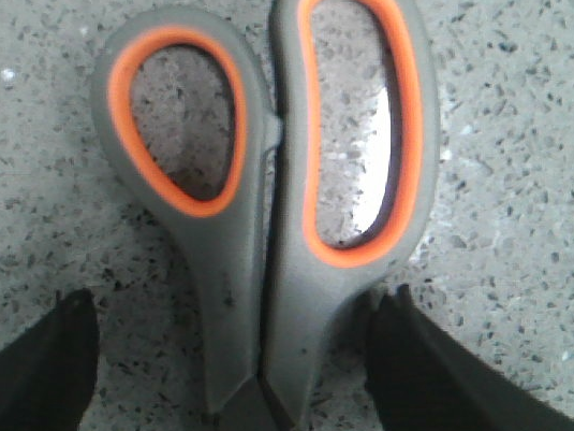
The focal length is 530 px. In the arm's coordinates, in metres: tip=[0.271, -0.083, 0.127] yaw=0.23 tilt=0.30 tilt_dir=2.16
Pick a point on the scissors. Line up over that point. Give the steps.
Scissors: at (269, 310)
Going straight down, the gripper lands at: (237, 326)
Gap right in the picture ≈ 0.007 m
Gap up in the picture ≈ 0.004 m
Picture right, in the arm's axes = (cos(yaw), sin(yaw)) = (cos(0.23), sin(0.23)) = (0.974, 0.228)
Picture up, in the arm's axes = (-sin(yaw), cos(yaw)) = (-0.228, 0.974)
Move = gap right × picture right + gap up × picture up = 0.007 × (0.974, 0.228) + 0.004 × (-0.228, 0.974) = (0.006, 0.005) m
Target = tip + move = (0.271, -0.083) + (0.006, 0.005) = (0.277, -0.078) m
Length of the move = √(0.006² + 0.005²) = 0.008 m
Lined up already (within 0.02 m)? 0.008 < 0.02, so yes
